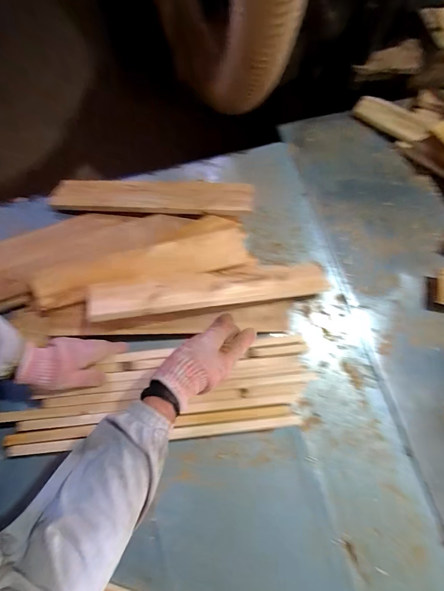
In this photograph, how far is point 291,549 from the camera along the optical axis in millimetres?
564

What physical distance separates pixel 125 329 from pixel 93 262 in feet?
0.51

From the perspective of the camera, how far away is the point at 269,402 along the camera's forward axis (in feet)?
1.82

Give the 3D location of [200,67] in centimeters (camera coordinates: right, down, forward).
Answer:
(-6.2, -64.2, 85.8)

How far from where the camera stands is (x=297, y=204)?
0.75 m

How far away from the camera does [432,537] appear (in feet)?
1.85

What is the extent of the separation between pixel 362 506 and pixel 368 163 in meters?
0.79

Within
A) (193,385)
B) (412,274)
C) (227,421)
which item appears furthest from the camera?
(412,274)

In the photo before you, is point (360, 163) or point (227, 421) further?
point (360, 163)

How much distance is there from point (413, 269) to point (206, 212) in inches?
19.65

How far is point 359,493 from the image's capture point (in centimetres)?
59.0

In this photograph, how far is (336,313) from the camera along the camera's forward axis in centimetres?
68.7

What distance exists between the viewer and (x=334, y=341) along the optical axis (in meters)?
0.67

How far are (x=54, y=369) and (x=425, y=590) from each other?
0.76 metres

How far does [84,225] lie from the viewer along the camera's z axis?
2.341 ft

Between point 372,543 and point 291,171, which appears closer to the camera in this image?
point 372,543

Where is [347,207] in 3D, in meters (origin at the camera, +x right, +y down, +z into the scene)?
(0.311, -0.220, 0.758)

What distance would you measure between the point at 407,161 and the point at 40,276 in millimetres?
936

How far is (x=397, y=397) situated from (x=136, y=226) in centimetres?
66.8

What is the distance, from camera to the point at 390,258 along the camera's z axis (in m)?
0.72

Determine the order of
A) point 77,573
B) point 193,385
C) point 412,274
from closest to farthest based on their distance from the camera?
point 77,573 < point 193,385 < point 412,274

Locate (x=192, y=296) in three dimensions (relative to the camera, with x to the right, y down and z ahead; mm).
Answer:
(-55, 1, 573)

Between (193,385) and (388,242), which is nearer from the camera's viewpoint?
(193,385)
